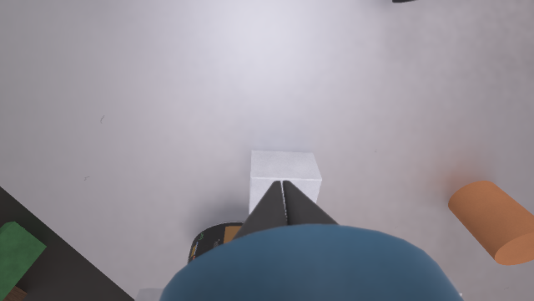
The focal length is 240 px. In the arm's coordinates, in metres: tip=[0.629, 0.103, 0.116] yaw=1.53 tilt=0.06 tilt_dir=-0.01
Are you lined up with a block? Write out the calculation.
Block: pixel (283, 170)
Where the gripper would land: (275, 134)
Gap right in the picture ≈ 0.004 m
Gap up in the picture ≈ -0.014 m
Picture right, in the arm's axes = (cos(yaw), sin(yaw)) = (cos(1.53), sin(1.53)) = (0.041, 0.999)
Picture up, in the arm's axes = (-sin(yaw), cos(yaw)) = (-0.999, 0.041)
Move = gap right * picture right + gap up * picture up = 0.004 * (0.041, 0.999) + (-0.014) * (-0.999, 0.041) = (0.014, 0.003) m
Goal = tip + move = (0.629, 0.103) + (0.014, 0.003) = (0.643, 0.106) m
Length of the move = sqrt(0.014^2 + 0.003^2) = 0.014 m
Lined up (within 0.02 m)? 0.014 < 0.02, so yes
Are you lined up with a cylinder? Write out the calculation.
Cylinder: pixel (496, 221)
Where the gripper would land: (275, 134)
Gap right in the picture ≈ 0.152 m
Gap up in the picture ≈ -0.055 m
Picture right, in the arm's axes = (cos(yaw), sin(yaw)) = (cos(1.53), sin(1.53)) = (0.041, 0.999)
Picture up, in the arm's axes = (-sin(yaw), cos(yaw)) = (-0.999, 0.041)
Move = gap right * picture right + gap up * picture up = 0.152 * (0.041, 0.999) + (-0.055) * (-0.999, 0.041) = (0.061, 0.150) m
Goal = tip + move = (0.629, 0.103) + (0.061, 0.150) = (0.690, 0.253) m
Length of the move = sqrt(0.061^2 + 0.150^2) = 0.162 m
Lined up (within 0.02 m)? 0.162 >= 0.02, so no
